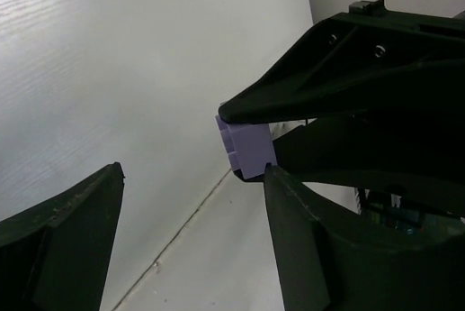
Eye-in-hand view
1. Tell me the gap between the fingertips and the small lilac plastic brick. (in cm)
Roughly 4.1 centimetres.
